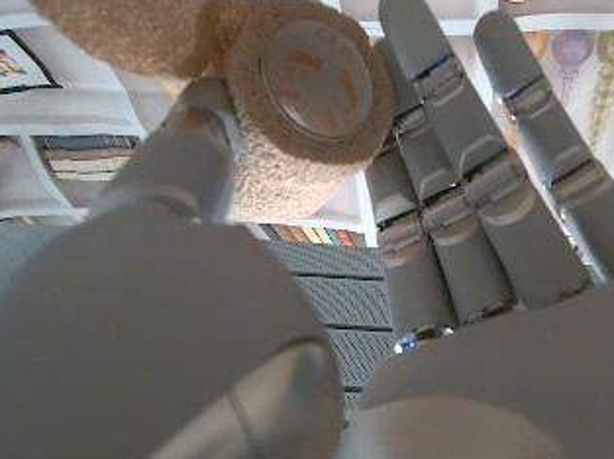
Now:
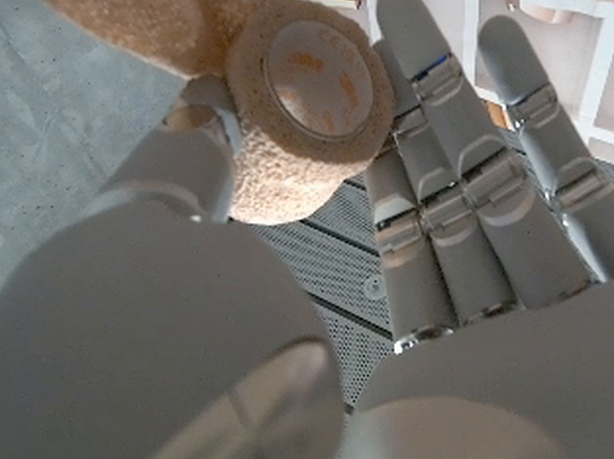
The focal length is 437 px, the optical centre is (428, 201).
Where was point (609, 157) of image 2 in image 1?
hidden
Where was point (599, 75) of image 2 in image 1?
[363, 190]
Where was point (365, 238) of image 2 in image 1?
hidden
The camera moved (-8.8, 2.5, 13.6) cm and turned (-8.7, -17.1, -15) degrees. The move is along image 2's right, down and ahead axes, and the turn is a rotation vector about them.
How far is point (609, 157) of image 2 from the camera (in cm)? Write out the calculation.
In image 1: hidden, so can't triangulate
Estimated depth ≈ 60.8 cm
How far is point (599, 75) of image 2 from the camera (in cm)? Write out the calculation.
In image 1: (363, 190)
Lens distortion: small, but non-square pixels can throw off triangulation
Estimated depth ≈ 53.8 cm
